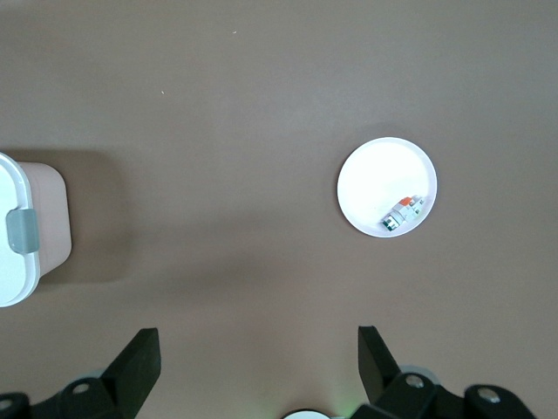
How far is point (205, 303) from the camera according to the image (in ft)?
2.199

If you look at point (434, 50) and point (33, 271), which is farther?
point (434, 50)

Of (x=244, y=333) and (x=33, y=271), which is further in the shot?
(x=244, y=333)

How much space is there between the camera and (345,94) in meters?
0.611

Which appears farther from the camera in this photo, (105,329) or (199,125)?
(105,329)

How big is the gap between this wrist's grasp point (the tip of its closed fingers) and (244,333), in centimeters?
55.4

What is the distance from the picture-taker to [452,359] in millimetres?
693

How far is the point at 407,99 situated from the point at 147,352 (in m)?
0.613

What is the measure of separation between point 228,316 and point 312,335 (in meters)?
0.174

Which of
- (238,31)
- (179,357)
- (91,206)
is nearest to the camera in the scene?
(238,31)

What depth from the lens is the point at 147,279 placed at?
66.2 cm

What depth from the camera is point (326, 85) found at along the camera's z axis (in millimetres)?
608

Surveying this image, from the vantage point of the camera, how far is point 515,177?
635 mm

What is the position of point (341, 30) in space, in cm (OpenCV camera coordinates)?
(10.7, -32.0, 59.3)

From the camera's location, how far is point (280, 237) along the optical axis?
65.1cm

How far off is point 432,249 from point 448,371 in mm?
268

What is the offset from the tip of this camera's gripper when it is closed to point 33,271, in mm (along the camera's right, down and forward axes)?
(-365, 33, 343)

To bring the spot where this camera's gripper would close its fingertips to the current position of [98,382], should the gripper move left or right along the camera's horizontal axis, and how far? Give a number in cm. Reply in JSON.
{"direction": "left", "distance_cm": 4.9}

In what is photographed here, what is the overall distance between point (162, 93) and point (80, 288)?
41.2 cm

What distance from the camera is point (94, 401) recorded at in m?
0.098

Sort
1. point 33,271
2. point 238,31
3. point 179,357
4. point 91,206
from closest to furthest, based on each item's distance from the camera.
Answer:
point 33,271 → point 238,31 → point 91,206 → point 179,357

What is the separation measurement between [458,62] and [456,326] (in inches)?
20.13

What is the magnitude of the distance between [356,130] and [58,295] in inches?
26.07

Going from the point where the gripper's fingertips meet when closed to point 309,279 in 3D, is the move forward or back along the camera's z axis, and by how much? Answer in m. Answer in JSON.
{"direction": "forward", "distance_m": 0.500}

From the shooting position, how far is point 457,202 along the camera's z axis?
643 millimetres

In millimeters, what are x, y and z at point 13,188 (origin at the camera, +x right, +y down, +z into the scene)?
(-385, -31, 480)

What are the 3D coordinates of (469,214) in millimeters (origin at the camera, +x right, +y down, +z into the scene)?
(363, 7, 646)
